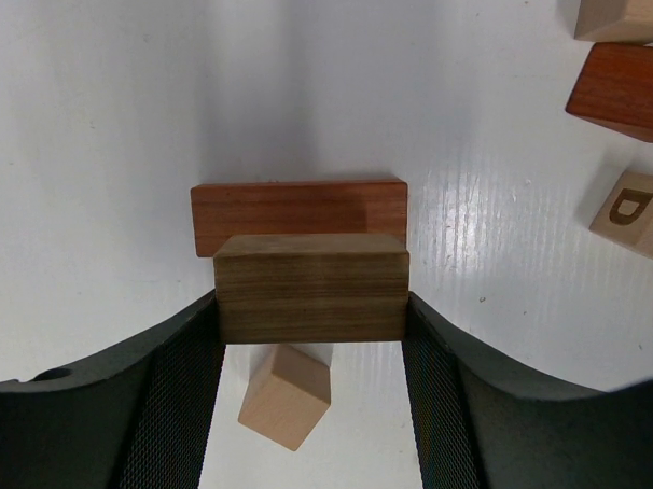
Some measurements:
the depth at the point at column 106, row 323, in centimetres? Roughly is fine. Its depth is about 20 cm.
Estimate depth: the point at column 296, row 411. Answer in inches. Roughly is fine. Approximately 7 in.
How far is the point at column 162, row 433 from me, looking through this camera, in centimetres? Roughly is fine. 9 cm.
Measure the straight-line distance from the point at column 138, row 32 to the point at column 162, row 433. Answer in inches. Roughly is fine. That's roughly 6 in.
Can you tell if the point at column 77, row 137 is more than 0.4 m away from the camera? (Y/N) N
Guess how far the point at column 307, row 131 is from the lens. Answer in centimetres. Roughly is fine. About 18 cm.
